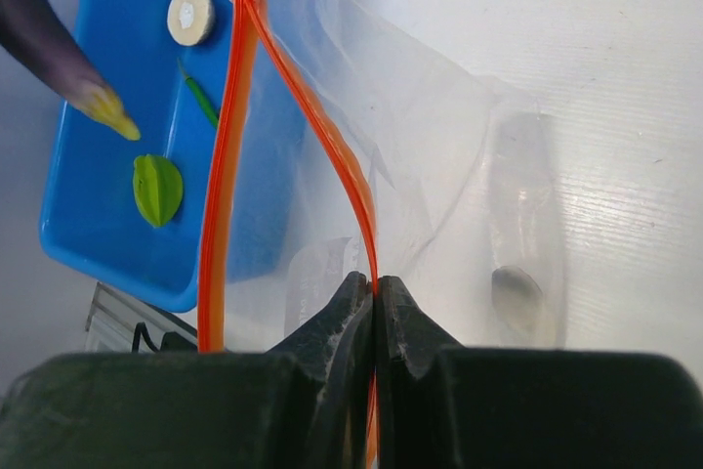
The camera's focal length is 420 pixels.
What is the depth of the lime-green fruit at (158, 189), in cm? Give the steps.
Physical size ≈ 9.3 cm
Opposite edges: (158, 155), (158, 227)
Apparent size = 227 - 155 = 72 px
Depth = focal length × physical size / apparent size = 420 × 9.3 / 72 = 54.3 cm
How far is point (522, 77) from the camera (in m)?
0.36
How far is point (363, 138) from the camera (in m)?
0.43
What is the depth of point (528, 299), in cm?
33.9
